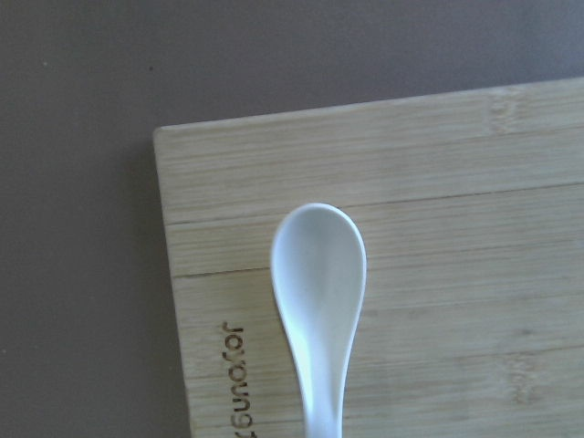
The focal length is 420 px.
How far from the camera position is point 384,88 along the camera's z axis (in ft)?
0.60

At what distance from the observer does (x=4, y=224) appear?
0.20 metres

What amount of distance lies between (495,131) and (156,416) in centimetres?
19.7

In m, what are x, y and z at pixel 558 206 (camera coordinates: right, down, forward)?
(0.106, -0.004, 0.168)

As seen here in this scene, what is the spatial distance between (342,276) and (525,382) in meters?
0.09

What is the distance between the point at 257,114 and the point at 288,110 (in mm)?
14

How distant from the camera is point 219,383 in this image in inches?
7.13

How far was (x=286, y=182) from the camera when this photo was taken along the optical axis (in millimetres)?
174

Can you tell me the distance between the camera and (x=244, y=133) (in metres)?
0.17

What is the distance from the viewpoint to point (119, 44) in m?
0.19

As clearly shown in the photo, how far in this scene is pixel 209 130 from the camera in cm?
17.4

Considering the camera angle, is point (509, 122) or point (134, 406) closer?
point (509, 122)

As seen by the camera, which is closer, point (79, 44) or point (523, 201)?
point (523, 201)

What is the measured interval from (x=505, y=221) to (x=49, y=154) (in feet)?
0.66

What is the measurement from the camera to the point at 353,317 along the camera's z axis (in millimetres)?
165

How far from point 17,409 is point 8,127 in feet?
0.44

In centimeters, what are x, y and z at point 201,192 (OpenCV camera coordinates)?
(-3.8, -1.0, 17.6)

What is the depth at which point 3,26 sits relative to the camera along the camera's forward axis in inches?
7.49

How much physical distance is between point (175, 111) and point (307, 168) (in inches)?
2.61

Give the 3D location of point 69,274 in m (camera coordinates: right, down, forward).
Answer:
(-0.104, 0.026, 0.197)

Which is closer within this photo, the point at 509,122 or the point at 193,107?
the point at 509,122
